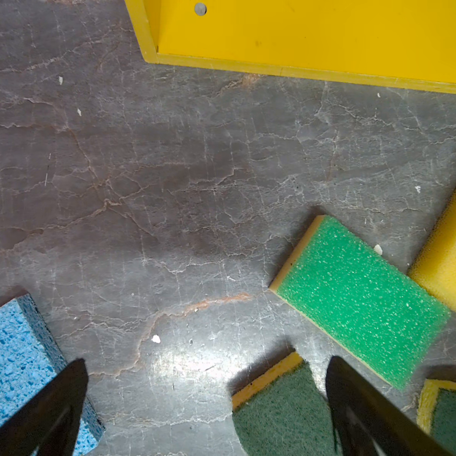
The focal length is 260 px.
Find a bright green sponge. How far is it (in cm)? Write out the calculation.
Position in the image: (336, 281)
Edge pixels: (295, 248), (426, 352)
Apparent span = √((426 - 295)² + (352 - 248)²) = 167 px
Actual span ≈ 11.8 cm
Distance = focal length × actual span / apparent span = 260 × 11.8 / 167 = 18.4 cm
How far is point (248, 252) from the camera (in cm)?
20.7
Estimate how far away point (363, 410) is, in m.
0.074
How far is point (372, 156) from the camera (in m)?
0.212
